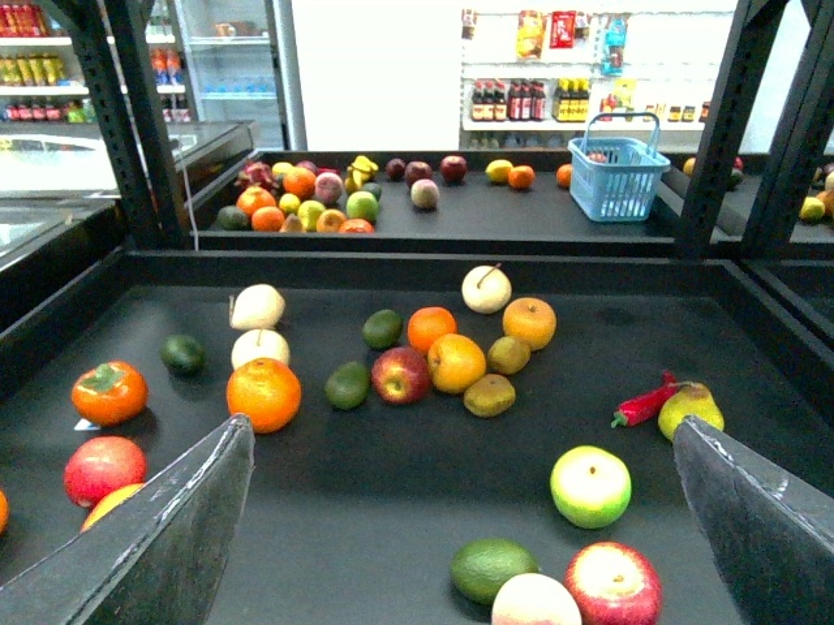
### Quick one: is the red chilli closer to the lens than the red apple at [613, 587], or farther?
farther

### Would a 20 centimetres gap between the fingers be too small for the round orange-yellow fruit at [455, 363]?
no

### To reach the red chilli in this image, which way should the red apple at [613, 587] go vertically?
up

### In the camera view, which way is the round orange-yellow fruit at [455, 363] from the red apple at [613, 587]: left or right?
left

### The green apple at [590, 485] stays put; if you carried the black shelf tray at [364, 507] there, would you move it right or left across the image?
right

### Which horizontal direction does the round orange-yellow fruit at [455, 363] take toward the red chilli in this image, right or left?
right

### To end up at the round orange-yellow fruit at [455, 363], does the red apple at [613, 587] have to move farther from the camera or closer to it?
farther

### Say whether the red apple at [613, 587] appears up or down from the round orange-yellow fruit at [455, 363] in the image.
down

